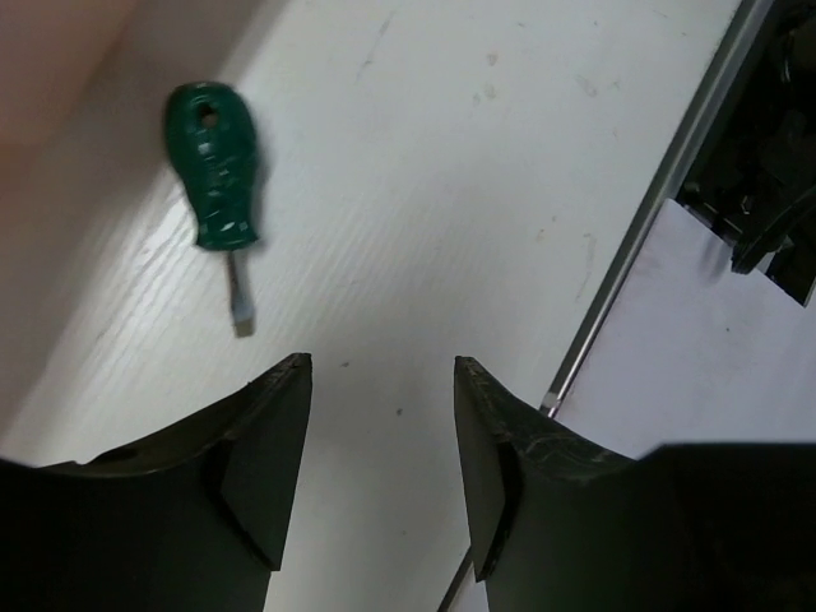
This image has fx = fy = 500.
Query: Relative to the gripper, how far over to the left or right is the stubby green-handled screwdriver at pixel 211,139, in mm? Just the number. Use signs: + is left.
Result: 62
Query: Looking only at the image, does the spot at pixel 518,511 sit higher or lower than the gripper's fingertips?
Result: lower
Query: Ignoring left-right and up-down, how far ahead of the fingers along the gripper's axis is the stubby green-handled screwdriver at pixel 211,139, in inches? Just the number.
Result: 3.0
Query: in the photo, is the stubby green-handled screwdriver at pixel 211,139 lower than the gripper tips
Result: no
